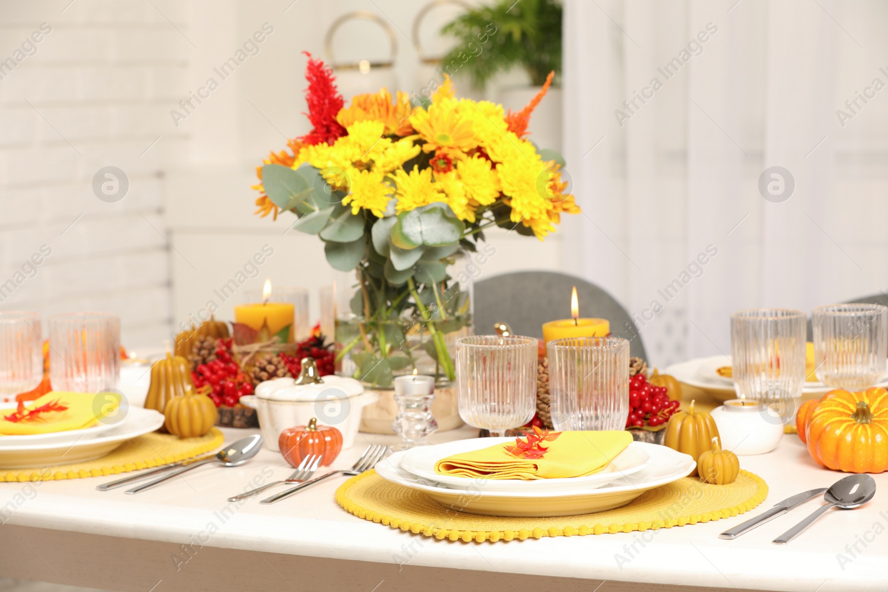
Query: The stacked plate located at <535, 494> — real length?
[A] 9 cm
[B] 14 cm
[C] 20 cm
[D] 28 cm
Result: D
Query: How long do you think the white ceramic pot with lid is?
[A] 10 cm
[B] 24 cm
[C] 15 cm
[D] 6 cm
Result: C
Query: Measured side to side, is the flower bouquet larger than 21 cm?
[A] No
[B] Yes
Result: B
